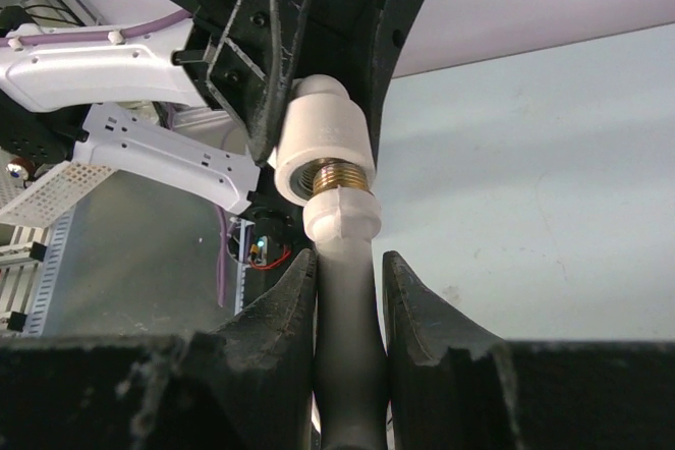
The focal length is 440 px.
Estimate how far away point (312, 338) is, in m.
0.120
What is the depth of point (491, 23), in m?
0.737
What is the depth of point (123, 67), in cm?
34.5
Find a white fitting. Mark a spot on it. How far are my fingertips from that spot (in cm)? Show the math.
Where the fingertips would meet: pixel (351, 259), depth: about 14.9 cm
White fitting: pixel (324, 133), depth: about 15.3 cm
Forward = object depth - fingertip depth = 15.3 - 14.9 = 0.4 cm
Right of the fingertips: about -1.0 cm
Down from the fingertips: about -4.3 cm
Total distance = sqrt(forward^2 + right^2 + down^2) = sqrt(0.4^2 + (-1.0)^2 + (-4.3)^2) = 4.4 cm
